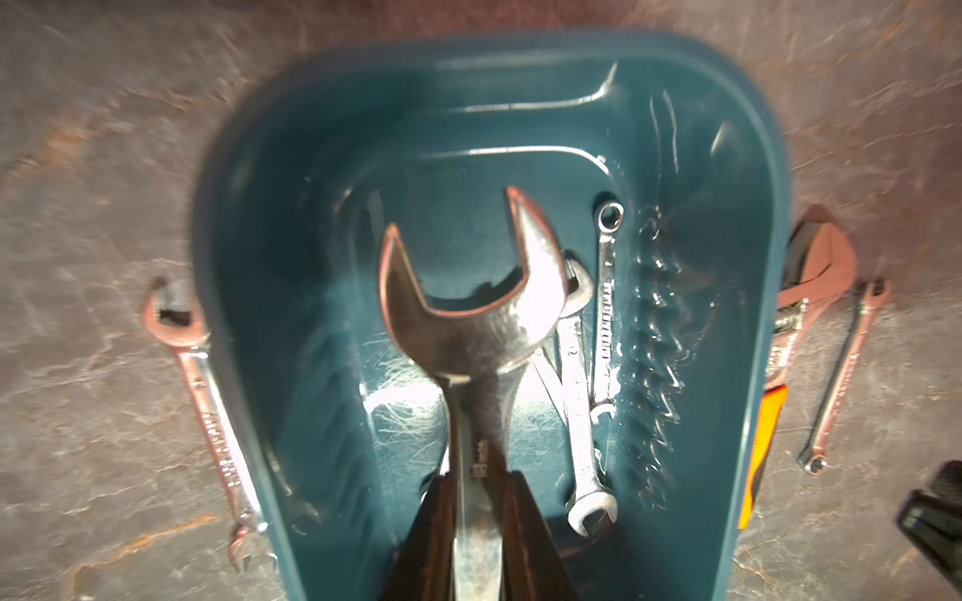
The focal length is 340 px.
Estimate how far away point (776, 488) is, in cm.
22.6
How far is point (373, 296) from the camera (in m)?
0.152
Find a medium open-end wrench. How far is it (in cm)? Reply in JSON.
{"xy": [185, 339], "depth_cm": 14.7}
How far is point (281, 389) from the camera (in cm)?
10.8
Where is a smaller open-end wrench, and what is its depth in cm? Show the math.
Pixel: (609, 216)
Endpoints: (604, 413), (609, 199)
Span in pixels = √((609 - 604)² + (413 - 199)²) = 214 px
Physical span ≈ 10.5 cm
Depth = focal length × physical span / span in pixels = 340 × 10.5 / 214 = 16.7 cm
